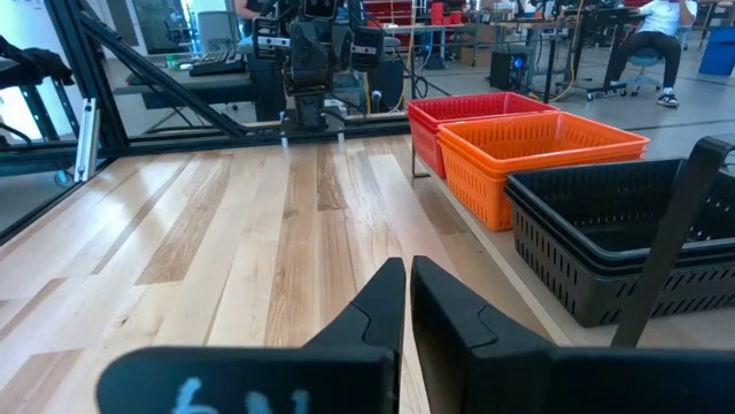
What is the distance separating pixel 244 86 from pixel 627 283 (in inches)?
46.95

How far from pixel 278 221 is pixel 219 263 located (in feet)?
0.334

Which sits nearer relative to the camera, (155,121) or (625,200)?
(625,200)

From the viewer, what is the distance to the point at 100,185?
607 mm

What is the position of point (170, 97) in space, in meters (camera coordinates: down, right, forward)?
(-0.235, -0.424, 0.776)

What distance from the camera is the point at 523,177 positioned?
294mm

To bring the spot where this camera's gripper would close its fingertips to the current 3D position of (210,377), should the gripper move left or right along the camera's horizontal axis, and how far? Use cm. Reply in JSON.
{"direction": "left", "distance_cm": 2.5}

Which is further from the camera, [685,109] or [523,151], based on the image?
[685,109]

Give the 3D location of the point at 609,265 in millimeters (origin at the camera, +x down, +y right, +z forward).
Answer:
(34, 144, 222)

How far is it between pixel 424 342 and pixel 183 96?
0.781m

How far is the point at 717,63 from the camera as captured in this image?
383.5 centimetres

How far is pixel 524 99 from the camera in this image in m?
0.501

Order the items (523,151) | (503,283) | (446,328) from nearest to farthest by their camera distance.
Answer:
(446,328)
(503,283)
(523,151)

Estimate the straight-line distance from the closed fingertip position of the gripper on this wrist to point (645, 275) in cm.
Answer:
14.3

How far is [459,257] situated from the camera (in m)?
0.392

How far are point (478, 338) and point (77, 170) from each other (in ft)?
2.561

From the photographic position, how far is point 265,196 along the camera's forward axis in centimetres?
55.1

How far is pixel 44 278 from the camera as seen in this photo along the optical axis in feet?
1.255

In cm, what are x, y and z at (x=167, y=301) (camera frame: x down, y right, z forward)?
(8.7, -19.2, 34.5)

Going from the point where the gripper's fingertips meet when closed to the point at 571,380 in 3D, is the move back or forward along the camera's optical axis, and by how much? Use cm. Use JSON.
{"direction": "back", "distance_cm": 7.5}

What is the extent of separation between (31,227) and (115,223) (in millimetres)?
109

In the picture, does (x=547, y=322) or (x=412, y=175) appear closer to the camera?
(x=547, y=322)

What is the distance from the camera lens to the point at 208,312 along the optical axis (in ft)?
1.091

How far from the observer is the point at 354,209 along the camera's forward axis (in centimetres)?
50.5

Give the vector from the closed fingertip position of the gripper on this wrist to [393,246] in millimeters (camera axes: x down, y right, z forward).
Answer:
(24, 14, 310)

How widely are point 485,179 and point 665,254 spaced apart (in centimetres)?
16.9

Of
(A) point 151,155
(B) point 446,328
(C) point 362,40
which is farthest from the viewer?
(A) point 151,155
